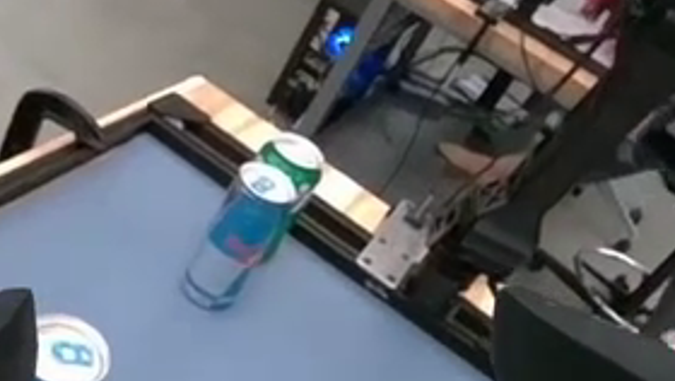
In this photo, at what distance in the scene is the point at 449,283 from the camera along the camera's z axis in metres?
0.816

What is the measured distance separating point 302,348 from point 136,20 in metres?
2.316

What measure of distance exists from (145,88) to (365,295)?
1.813m

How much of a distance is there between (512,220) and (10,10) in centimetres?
213.6

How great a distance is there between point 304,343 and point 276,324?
32 mm

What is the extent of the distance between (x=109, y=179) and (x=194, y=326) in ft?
0.611

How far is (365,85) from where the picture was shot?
2640mm

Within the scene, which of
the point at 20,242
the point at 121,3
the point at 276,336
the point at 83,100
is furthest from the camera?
the point at 121,3

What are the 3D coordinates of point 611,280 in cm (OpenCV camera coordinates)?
(87.1, 29.5, 274.4)

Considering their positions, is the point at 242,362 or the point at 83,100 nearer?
the point at 242,362

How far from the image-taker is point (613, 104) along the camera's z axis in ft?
2.196

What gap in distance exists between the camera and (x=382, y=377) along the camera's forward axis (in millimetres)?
752

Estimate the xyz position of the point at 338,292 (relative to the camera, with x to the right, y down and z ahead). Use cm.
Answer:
(-0.2, 10.5, 81.6)

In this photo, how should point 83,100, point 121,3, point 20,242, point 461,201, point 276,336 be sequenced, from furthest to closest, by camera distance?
point 121,3 → point 83,100 → point 461,201 → point 276,336 → point 20,242

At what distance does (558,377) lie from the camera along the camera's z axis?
9.6 cm

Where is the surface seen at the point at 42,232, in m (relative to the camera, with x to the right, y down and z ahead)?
(-0.260, 0.037, 0.654)

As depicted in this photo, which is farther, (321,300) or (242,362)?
(321,300)

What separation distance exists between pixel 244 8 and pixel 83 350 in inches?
121.00

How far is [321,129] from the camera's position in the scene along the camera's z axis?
2322mm

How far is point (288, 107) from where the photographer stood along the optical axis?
8.782 ft

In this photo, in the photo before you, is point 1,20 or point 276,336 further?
point 1,20

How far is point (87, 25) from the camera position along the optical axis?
2.589 m

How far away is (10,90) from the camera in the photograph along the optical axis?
209.6cm
